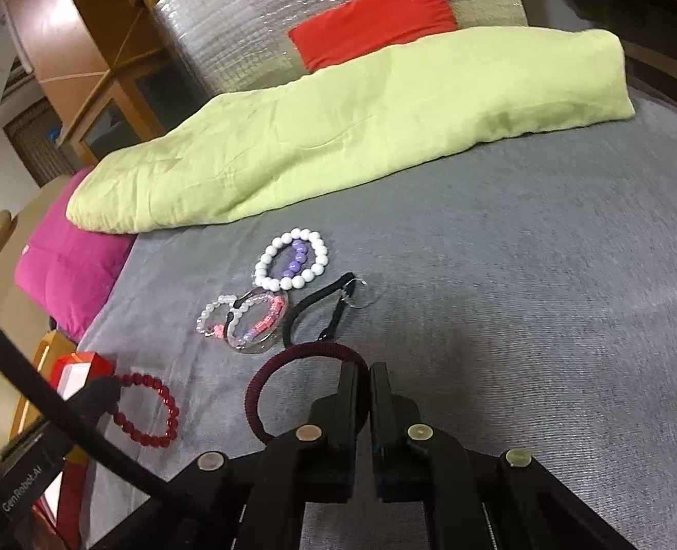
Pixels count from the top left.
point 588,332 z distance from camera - 12.5 cm
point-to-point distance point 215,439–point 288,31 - 94.1 cm
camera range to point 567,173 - 20.3 cm
